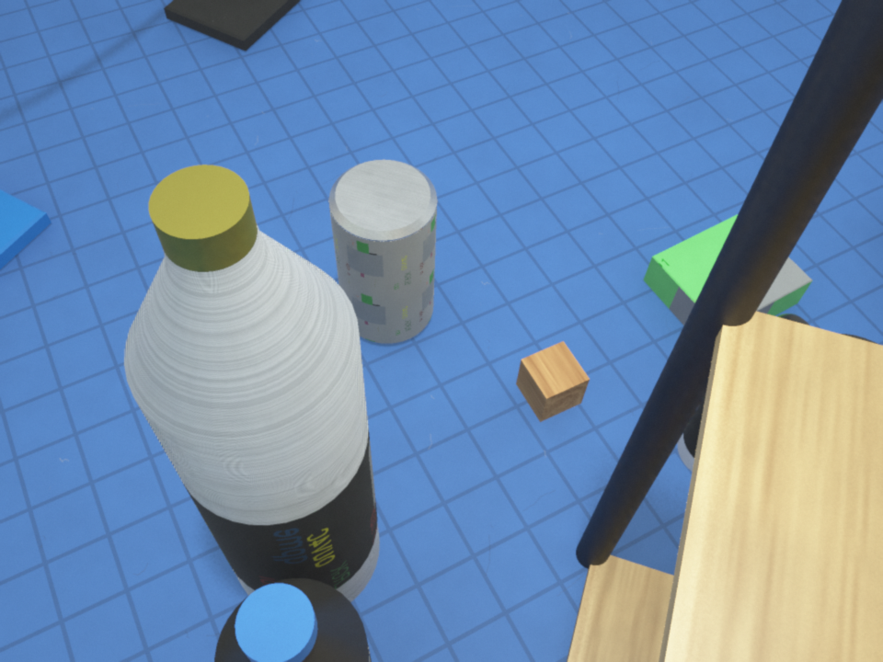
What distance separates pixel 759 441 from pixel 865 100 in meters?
0.108

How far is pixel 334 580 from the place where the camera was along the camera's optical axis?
1.467ft

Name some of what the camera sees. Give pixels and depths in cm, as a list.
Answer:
- can (385, 247): 50.1 cm

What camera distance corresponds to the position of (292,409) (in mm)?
295

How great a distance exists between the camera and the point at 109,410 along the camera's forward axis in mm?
560

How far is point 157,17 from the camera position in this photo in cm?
78.8

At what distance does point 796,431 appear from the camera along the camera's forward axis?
0.266 metres

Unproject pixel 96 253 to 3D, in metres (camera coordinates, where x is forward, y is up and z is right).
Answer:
(0.633, 0.059, -0.260)

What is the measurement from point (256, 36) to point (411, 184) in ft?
1.125

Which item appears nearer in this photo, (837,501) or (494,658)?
(837,501)

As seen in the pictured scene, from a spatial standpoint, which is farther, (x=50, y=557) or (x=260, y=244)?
(x=50, y=557)

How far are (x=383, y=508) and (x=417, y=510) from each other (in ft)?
0.070

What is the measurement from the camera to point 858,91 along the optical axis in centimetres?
20.3

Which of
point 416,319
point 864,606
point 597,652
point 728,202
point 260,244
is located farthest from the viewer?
point 728,202

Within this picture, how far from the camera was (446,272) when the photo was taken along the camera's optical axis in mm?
632

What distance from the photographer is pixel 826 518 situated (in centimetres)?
25.0

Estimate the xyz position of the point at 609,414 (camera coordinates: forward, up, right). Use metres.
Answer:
(0.569, -0.056, 0.114)

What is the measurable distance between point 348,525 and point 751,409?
209 mm
